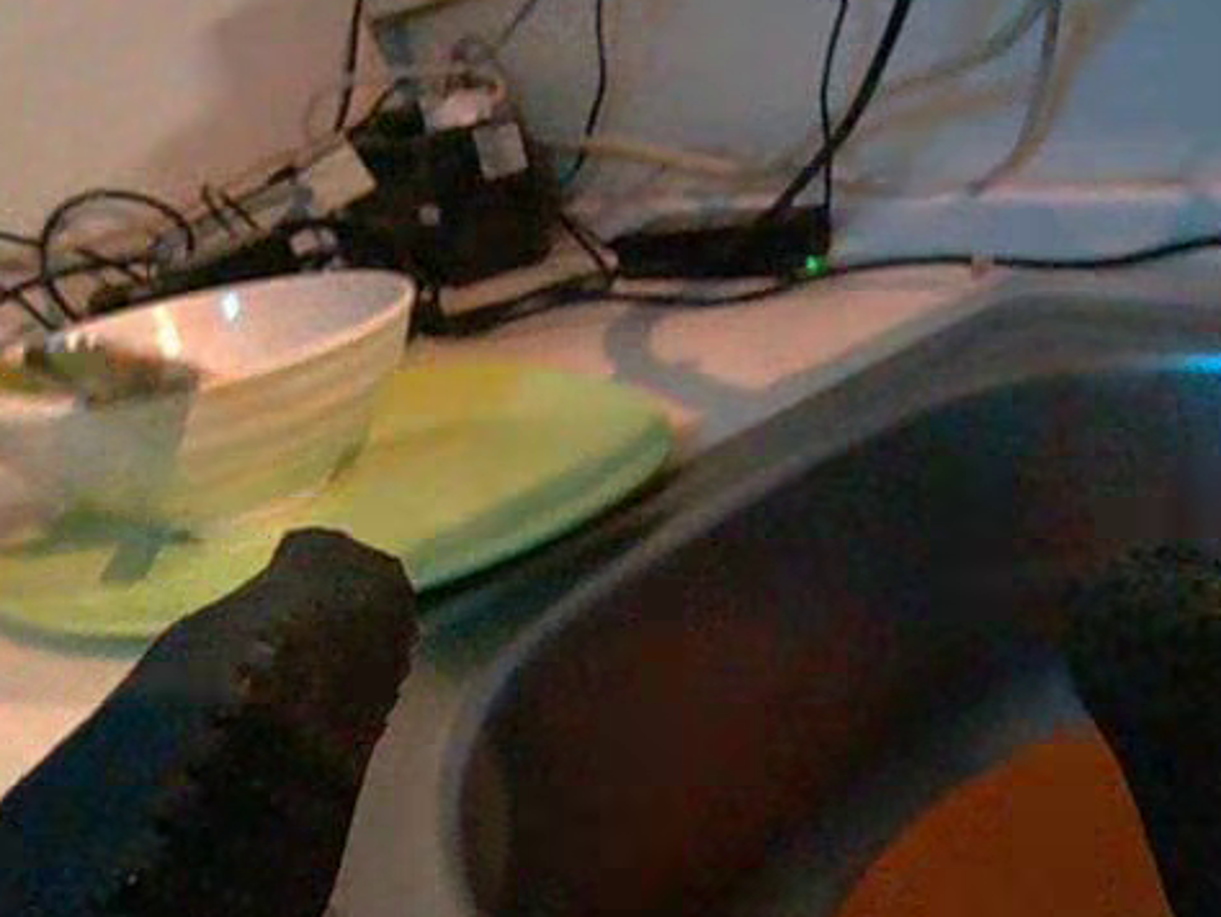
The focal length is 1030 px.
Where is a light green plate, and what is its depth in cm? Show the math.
Location: (485, 459)
Opposite edges: (59, 634), (627, 389)
Size in the image = √((627 − 59)² + (634 − 389)²) = 619 px
True size ≈ 22.5 cm
Distance from the camera = focal length × true size ÷ size in the image = 1030 × 22.5 ÷ 619 = 37.4 cm
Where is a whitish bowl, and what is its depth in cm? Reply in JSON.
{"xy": [297, 354], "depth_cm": 32.7}
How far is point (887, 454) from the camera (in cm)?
37.8
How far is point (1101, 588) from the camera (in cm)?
9.5
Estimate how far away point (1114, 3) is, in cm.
43.6
